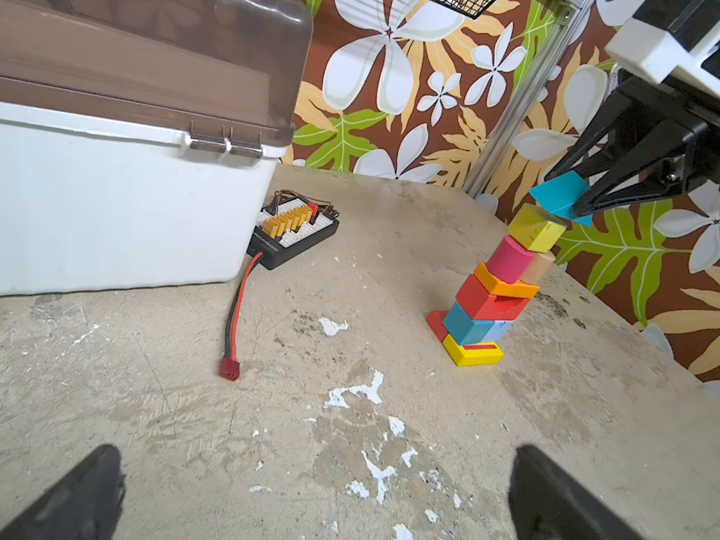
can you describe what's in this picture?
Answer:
a black and white robot gripper is holding a blue block at the top of a stack of colorful blocks on a worn, beige surface. to the left there's a white bin with a see-through brownish lid, next to a small black board with yellow connectors and a red and black cable. the wall behind is covered in a bold floral pattern with white flowers and green leaves on brown.
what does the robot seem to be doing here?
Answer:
stacking blocks into a tower
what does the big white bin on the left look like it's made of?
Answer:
it looks like it's made of plastic.
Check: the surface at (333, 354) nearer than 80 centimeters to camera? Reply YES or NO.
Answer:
YES
